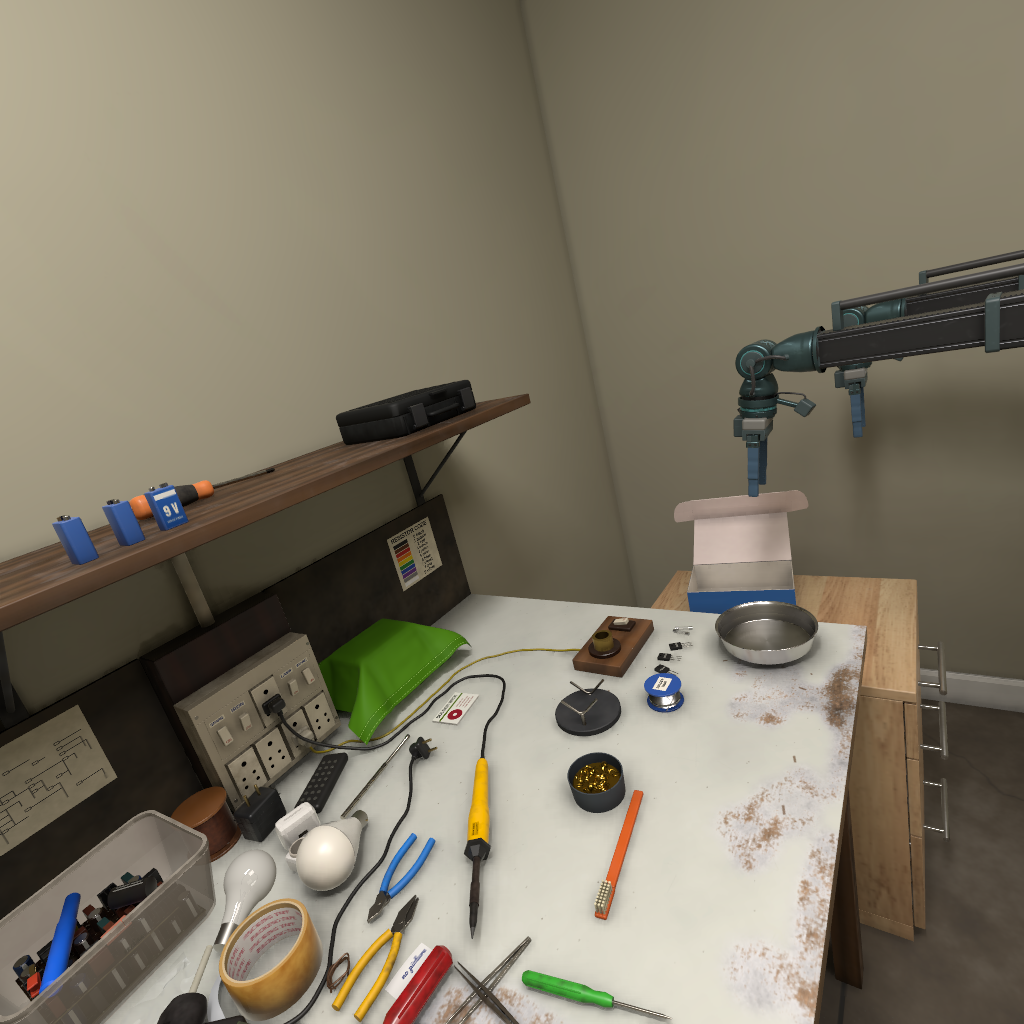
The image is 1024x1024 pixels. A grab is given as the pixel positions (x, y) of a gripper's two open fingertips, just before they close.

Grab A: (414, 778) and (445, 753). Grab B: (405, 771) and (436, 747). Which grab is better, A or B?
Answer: B

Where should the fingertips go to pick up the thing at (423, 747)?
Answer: [[398, 759], [443, 752]]

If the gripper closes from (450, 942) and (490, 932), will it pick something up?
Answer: No

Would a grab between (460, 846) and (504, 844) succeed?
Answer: Yes

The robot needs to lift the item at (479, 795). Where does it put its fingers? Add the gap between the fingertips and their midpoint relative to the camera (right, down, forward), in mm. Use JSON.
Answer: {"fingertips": [[463, 836], [499, 830]], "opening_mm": 45, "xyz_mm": [-37, 391, 687]}

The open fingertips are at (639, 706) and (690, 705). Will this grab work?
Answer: Yes

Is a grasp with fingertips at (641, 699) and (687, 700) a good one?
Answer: Yes

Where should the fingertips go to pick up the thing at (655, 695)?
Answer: [[640, 700], [690, 694]]

